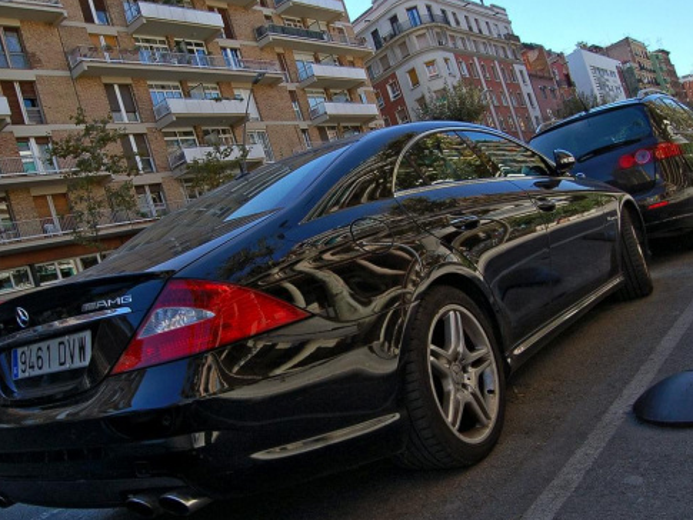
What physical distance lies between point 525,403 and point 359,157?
1566mm

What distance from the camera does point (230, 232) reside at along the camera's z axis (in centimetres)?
236

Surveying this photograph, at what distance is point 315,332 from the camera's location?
7.07ft

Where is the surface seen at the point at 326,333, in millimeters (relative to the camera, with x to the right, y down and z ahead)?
(-71, 257, 2181)

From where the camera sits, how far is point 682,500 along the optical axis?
2064mm

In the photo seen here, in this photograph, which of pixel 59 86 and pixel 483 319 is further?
pixel 59 86

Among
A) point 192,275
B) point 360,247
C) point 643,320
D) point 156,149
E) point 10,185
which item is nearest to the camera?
point 192,275

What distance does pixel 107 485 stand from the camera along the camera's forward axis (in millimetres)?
1959

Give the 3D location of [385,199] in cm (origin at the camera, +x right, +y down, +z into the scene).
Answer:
(17, -27, 278)

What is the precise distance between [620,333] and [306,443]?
9.61 ft

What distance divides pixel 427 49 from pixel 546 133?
57.6 m

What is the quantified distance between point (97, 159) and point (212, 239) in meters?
25.6

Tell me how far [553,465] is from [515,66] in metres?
79.1

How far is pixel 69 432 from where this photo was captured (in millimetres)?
2000

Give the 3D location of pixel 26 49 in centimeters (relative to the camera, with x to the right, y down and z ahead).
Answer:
(-1512, -997, 2884)

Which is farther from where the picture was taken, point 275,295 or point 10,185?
point 10,185

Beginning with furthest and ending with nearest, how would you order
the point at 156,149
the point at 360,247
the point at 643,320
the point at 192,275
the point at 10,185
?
the point at 156,149, the point at 10,185, the point at 643,320, the point at 360,247, the point at 192,275

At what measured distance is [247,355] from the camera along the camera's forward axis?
2.00 metres

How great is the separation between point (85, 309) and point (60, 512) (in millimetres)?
1863

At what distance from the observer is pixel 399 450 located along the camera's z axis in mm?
2381

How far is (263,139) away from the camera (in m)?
38.0

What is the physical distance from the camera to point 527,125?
7481 centimetres

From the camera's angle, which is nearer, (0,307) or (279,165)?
(0,307)
